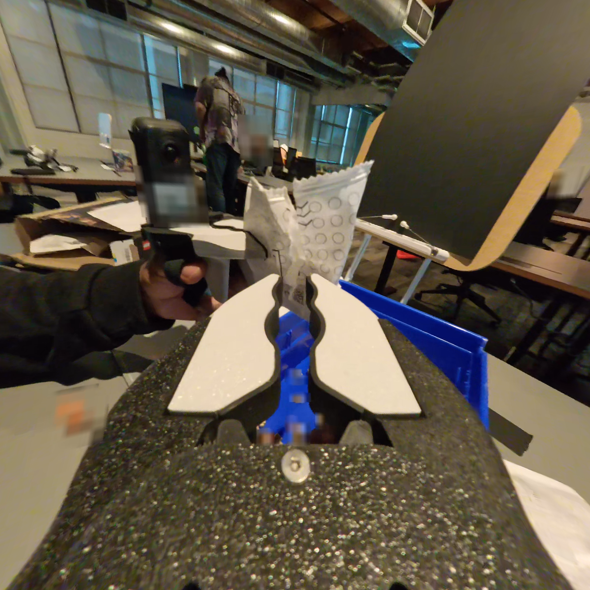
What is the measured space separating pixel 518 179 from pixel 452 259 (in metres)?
0.130

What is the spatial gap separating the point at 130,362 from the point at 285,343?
0.214 metres

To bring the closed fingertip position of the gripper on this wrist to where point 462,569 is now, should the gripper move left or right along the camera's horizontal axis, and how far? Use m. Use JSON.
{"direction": "right", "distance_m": 0.026}

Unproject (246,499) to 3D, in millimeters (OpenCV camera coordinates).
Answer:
(-9, 37, 45)

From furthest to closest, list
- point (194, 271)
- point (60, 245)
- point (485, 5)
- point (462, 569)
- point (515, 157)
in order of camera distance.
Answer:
point (60, 245) > point (485, 5) > point (515, 157) > point (194, 271) > point (462, 569)

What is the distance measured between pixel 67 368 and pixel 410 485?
414 millimetres

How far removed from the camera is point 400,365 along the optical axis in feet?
0.251

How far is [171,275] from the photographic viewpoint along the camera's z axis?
0.659 feet

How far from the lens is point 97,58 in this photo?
15.974ft

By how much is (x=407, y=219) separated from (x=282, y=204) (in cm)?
39.0

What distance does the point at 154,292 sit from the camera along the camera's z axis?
0.269m

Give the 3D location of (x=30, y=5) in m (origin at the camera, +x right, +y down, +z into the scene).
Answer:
(-4.451, -4.865, 4.167)

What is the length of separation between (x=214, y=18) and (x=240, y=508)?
6.396 meters

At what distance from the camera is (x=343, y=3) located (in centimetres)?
289.2

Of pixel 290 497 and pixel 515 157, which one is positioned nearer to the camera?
pixel 290 497

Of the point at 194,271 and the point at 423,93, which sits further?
the point at 423,93

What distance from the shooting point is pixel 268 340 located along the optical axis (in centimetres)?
8.5

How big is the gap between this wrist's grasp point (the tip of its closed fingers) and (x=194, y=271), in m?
0.096

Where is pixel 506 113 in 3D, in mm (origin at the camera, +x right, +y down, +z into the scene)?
(308, -264, 360)

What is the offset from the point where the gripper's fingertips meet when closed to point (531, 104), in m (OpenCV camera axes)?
(0.327, -0.254, 0.197)

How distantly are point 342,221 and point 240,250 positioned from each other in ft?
0.238

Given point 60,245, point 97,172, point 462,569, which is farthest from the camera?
point 97,172

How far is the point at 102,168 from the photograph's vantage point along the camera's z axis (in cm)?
194.2

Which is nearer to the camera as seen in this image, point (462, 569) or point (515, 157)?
point (462, 569)

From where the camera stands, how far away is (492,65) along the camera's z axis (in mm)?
386

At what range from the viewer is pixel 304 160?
3359 millimetres

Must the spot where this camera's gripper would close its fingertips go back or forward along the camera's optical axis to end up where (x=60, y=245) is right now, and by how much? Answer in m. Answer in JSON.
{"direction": "forward", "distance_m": 0.392}
